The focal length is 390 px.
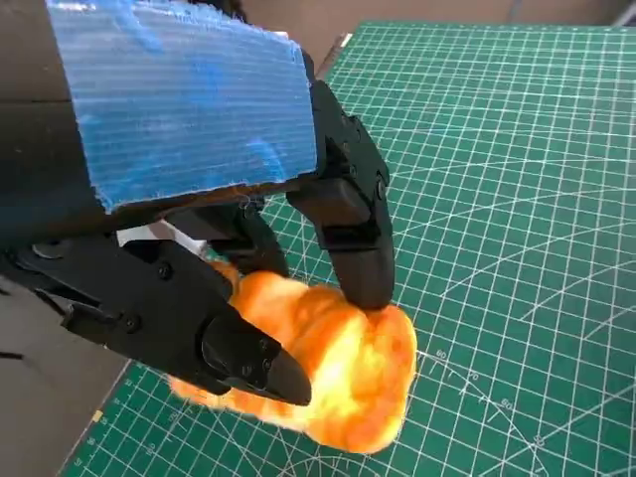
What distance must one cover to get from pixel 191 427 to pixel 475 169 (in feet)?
0.666

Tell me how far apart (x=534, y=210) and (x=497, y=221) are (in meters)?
0.020

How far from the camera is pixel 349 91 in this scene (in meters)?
0.290

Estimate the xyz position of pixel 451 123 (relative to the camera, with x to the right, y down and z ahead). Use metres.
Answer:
(0.087, -0.076, 0.250)

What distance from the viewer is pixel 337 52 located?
1.059 feet

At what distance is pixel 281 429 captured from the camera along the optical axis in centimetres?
17.1

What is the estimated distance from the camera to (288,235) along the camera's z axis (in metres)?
0.229

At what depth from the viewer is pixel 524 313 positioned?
0.574ft

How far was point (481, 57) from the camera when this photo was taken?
28.0 cm

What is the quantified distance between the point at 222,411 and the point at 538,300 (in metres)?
0.154

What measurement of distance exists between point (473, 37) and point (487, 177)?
0.142 metres

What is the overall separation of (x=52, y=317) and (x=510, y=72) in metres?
1.403

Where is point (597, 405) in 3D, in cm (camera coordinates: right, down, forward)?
(10.9, 6.4, 15.0)

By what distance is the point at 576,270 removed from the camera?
180 millimetres

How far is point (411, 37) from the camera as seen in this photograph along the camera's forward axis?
31.2 centimetres

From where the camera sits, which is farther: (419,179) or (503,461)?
(419,179)

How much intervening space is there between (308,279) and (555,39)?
0.246 metres

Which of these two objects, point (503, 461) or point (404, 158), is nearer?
point (503, 461)

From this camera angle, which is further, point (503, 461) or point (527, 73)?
point (527, 73)

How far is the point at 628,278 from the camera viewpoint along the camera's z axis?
0.173 m

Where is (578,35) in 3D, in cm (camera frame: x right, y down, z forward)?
(18.3, -14.4, 26.9)
